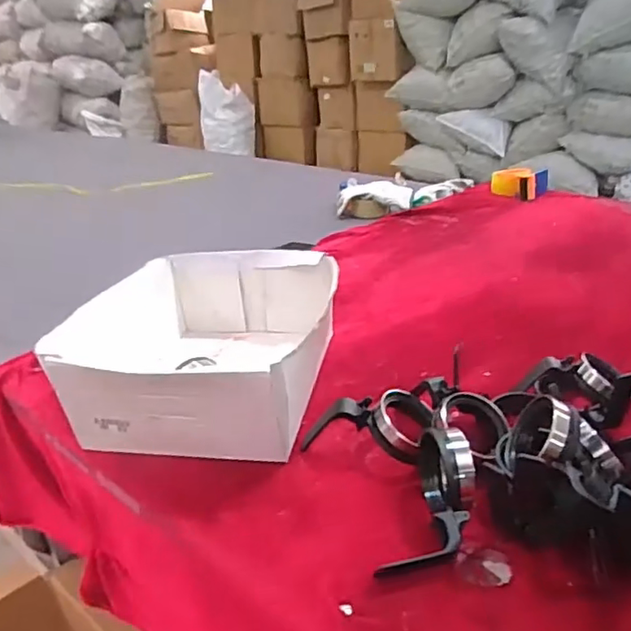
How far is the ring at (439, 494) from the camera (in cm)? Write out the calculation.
Endpoints: (459, 428), (410, 567)
True size ≈ 11.8 cm
Apparent size = √((459 − 410)² + (567 − 428)²) = 147 px
Focal length ≈ 580 px
Depth = focal length × true size / apparent size = 580 × 11.8 / 147 = 46.6 cm
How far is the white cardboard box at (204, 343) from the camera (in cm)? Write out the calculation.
Endpoints: (33, 351), (327, 351)
True size ≈ 33.6 cm
Apparent size = 327 − 33 = 294 px
Depth = focal length × true size / apparent size = 580 × 33.6 / 294 = 66.3 cm
